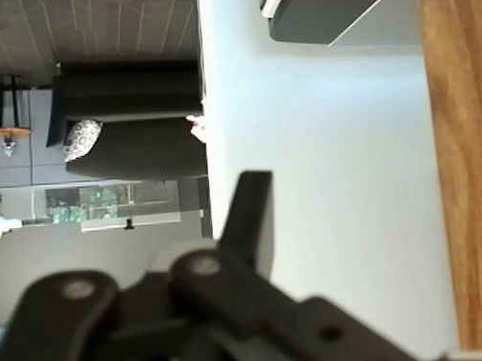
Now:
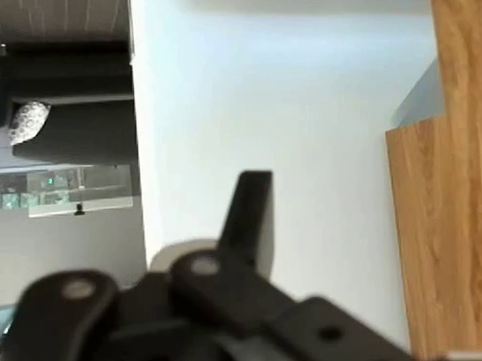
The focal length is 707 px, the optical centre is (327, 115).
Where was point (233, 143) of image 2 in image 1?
[296, 173]
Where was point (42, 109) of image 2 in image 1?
[95, 126]
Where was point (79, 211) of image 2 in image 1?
[129, 225]
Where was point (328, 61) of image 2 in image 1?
[385, 99]
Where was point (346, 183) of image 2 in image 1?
[403, 215]
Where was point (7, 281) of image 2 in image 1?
hidden
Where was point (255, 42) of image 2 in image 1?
[318, 83]
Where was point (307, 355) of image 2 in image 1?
on the gripper
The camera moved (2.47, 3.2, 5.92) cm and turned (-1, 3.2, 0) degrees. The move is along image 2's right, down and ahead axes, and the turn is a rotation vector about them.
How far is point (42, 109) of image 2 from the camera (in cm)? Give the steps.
Match in image 1: (95, 126)
Lens distortion: small
Corrected for the turn = (95, 126) rotated by (1, -3.2, 0) degrees = (50, 114)
Parallax in x = 50 - 42 = 8 px, too small to triangulate
Estimated depth ≈ 430.9 cm
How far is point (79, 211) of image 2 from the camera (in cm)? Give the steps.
Match in image 1: (129, 225)
Lens distortion: small
Corrected for the turn = (129, 225) rotated by (1, -3.2, 0) degrees = (86, 214)
Parallax in x = 86 - 79 = 7 px, too small to triangulate
Estimated depth ≈ 534.2 cm
